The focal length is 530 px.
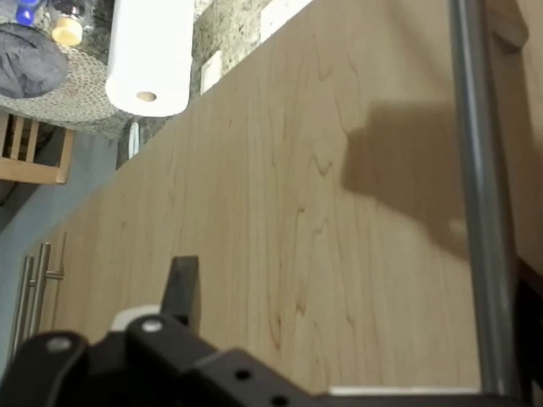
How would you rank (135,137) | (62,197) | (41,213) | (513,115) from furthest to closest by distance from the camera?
(41,213)
(62,197)
(135,137)
(513,115)

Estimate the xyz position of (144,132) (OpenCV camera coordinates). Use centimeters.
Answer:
(-34.6, -19.4, 142.3)

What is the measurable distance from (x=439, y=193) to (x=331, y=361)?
8.4cm

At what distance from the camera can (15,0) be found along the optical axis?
3.082 feet

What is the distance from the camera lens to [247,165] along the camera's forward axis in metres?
0.318

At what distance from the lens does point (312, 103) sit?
274 millimetres

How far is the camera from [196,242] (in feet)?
1.155

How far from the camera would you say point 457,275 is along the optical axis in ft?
0.594

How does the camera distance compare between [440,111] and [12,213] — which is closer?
[440,111]

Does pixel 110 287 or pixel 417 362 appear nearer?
pixel 417 362

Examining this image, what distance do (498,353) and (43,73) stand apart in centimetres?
118.0

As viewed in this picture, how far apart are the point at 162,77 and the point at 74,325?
562mm

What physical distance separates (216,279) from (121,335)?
0.668 feet

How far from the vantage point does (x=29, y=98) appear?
1248 mm

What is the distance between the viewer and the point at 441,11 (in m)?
0.214

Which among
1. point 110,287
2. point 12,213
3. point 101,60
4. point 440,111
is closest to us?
point 440,111

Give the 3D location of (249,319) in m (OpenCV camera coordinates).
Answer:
(-0.012, 0.062, 0.280)

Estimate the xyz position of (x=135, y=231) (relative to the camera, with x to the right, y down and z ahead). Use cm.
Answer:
(-12.2, 2.5, 46.3)

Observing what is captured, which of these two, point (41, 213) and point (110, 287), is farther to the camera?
point (41, 213)

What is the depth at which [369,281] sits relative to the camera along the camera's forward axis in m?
0.214

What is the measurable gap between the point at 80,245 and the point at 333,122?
444 mm

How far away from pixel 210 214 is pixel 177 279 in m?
0.208

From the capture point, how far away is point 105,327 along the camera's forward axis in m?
0.475
